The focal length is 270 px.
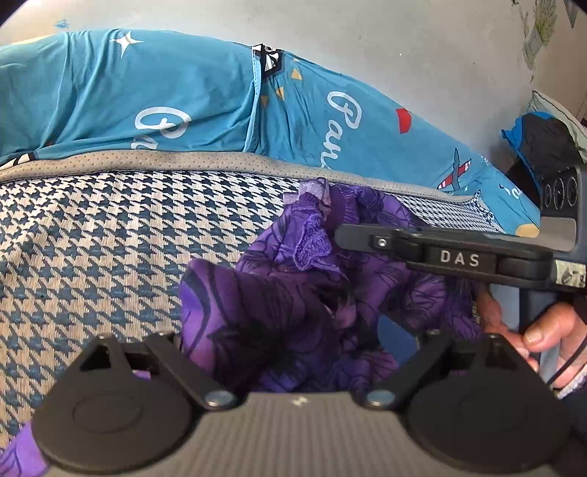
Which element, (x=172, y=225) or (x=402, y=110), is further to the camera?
(x=402, y=110)

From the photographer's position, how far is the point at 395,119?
49.3 centimetres

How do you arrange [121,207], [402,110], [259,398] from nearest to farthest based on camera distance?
[259,398]
[121,207]
[402,110]

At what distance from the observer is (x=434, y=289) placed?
308mm

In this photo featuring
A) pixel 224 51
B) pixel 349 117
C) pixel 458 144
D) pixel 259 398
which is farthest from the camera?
pixel 458 144

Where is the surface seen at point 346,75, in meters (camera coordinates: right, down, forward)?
(0.088, -0.334, 0.428)

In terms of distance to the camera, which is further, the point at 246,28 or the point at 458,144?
the point at 458,144

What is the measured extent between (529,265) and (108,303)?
0.273 metres

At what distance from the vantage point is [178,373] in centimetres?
6.8

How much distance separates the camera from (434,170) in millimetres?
635

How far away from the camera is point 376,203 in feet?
1.339

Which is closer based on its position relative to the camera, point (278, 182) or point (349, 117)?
point (278, 182)

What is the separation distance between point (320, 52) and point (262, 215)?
349 mm

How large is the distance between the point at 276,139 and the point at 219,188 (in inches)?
5.38

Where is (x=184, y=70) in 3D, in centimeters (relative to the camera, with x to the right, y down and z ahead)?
(-14.8, -23.5, 27.2)

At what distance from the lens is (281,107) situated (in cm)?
36.5

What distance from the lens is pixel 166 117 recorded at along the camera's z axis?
294 mm

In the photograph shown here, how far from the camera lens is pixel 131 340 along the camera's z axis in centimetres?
16.5

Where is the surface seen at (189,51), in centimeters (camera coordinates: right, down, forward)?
(-14.4, -26.3, 26.3)

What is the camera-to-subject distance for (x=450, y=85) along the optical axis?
0.566 metres

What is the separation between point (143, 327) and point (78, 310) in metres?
0.057

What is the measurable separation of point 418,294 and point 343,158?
0.289 meters

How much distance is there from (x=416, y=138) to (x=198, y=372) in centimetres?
63.5
